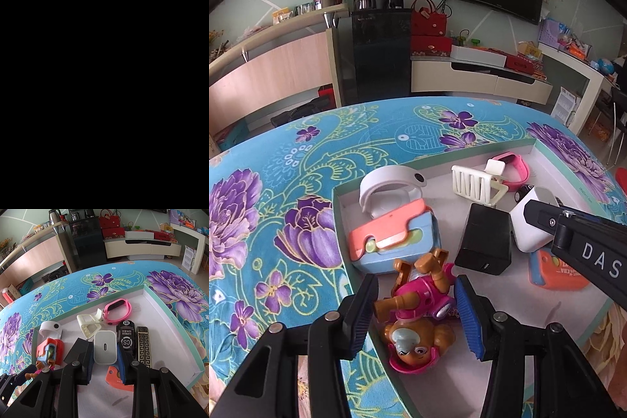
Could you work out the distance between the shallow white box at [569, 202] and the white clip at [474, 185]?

Close to 162 millimetres.

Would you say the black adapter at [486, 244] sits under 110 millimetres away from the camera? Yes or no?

no

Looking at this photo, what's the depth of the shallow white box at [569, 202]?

Its depth is about 217 millimetres.

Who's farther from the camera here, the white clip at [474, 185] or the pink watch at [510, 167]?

My answer is the pink watch.

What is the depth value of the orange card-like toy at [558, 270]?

The depth is 136 millimetres.

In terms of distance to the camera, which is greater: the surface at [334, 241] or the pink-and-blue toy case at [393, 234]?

The more distant is the surface at [334, 241].

